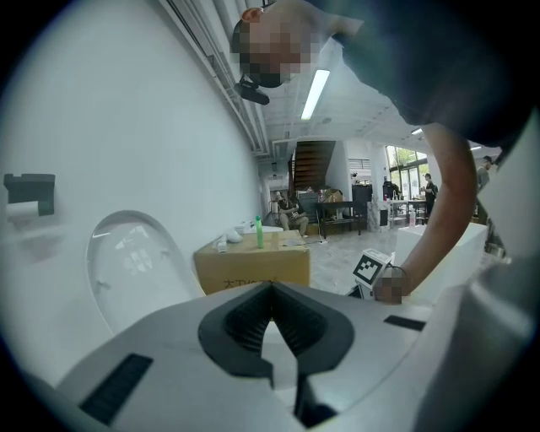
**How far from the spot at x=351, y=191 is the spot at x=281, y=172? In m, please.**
Looks like 2.742 m.

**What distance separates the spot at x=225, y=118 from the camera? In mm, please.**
1758 mm.

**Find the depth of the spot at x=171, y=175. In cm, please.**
The camera is 69.3 cm from the spot at x=171, y=175.

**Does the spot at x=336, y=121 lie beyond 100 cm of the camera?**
yes

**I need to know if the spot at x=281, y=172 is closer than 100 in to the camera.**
no

